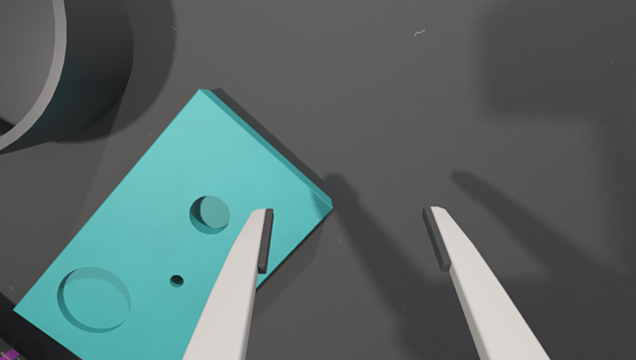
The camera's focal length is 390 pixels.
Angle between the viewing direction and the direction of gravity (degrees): 12 deg
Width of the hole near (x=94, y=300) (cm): 4 cm
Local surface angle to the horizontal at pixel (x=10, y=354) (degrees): 61 deg
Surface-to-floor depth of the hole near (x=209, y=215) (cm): 1 cm
